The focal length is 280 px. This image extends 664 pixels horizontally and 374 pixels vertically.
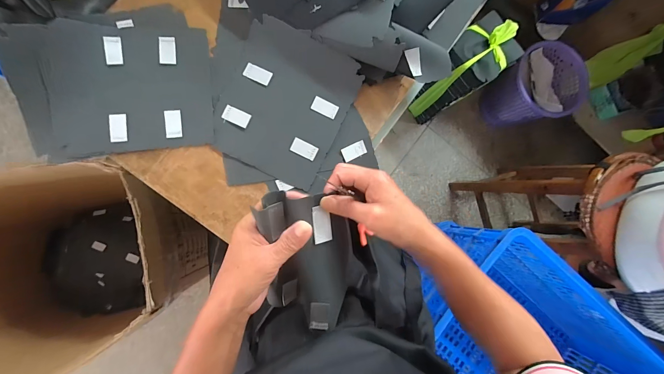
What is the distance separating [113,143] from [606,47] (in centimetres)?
197.3

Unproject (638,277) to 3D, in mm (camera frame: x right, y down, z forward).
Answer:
(650, 192, 597)

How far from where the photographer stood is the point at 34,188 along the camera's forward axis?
873 mm

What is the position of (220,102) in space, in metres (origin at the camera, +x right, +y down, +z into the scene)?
(-0.154, -0.116, 0.387)

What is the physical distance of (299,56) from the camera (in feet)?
1.264

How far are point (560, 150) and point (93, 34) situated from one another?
166.6cm

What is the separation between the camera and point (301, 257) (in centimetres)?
28.2

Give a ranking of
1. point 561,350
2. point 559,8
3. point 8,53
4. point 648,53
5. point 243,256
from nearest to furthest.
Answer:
point 243,256 < point 8,53 < point 561,350 < point 559,8 < point 648,53

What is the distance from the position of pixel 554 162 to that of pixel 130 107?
168.1cm

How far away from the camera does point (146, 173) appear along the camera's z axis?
373 millimetres

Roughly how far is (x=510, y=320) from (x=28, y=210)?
1.258m

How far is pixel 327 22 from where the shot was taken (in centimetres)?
36.7

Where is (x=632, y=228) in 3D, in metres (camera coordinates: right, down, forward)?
(0.649, 0.089, 0.609)

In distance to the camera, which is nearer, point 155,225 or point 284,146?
point 284,146

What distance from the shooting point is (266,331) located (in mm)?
358

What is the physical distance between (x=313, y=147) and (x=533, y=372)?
1.127 ft

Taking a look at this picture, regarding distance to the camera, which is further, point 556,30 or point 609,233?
point 556,30

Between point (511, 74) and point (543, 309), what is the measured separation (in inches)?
32.87

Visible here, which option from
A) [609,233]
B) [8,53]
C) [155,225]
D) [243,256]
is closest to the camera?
[243,256]

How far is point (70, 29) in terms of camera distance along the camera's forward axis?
1.143 ft

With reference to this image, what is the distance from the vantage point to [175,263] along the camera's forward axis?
635 mm

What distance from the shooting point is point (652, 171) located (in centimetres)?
63.0

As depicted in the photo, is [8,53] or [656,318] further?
[656,318]
